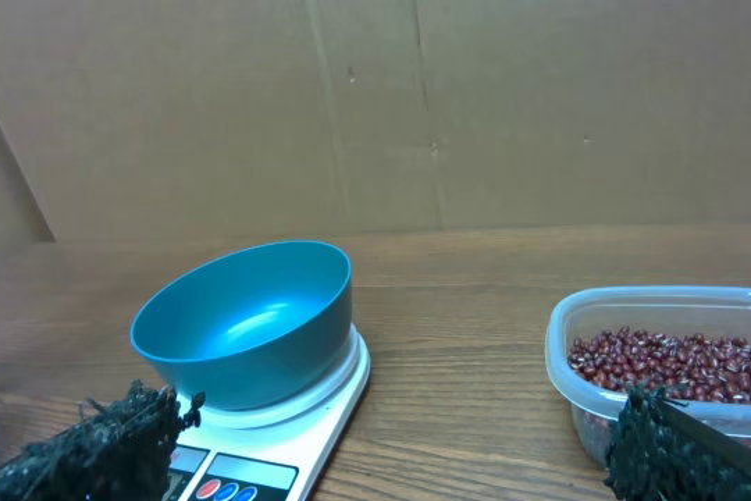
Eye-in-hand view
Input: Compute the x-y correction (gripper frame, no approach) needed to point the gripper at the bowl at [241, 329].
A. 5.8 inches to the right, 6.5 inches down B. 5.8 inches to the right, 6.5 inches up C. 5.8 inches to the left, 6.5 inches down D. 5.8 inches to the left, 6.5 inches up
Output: C
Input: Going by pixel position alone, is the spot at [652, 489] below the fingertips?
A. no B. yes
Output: B
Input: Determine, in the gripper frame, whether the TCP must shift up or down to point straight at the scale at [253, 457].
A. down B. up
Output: A
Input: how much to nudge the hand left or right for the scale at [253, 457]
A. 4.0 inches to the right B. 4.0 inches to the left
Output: B
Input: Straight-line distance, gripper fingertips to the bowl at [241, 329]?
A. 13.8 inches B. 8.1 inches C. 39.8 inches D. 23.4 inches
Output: A
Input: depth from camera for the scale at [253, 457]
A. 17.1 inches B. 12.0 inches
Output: B
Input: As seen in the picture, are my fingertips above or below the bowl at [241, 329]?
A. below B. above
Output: A
